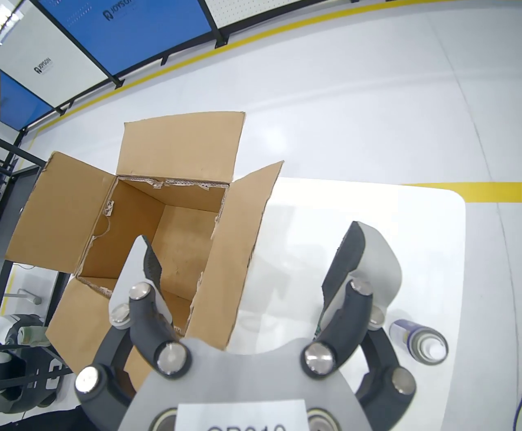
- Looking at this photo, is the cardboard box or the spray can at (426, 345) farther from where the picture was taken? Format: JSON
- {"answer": "cardboard box"}
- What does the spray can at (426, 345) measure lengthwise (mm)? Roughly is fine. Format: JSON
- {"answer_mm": 83}
